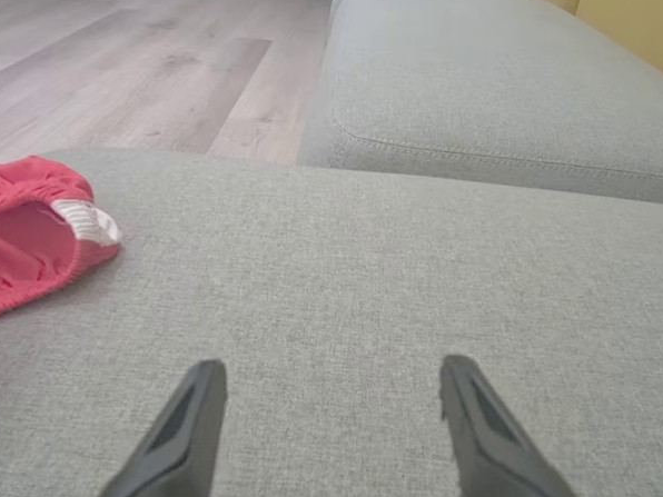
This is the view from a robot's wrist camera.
The camera sees the spot at x=495, y=280 at a depth of 28cm.
The distance between the camera and the spot at x=290, y=351 comes out to 22cm.
Comparing the spot at x=175, y=132 and the spot at x=427, y=427, the more distant object is the spot at x=175, y=132.
Relative to the camera, the spot at x=584, y=294 sits at a depth of 27cm.
In the real scene, the spot at x=238, y=359 and the spot at x=290, y=351 are separated by 2cm, point to point.
The spot at x=238, y=359 sits 22cm from the camera.
The spot at x=492, y=311 appears at a camera distance of 26cm.
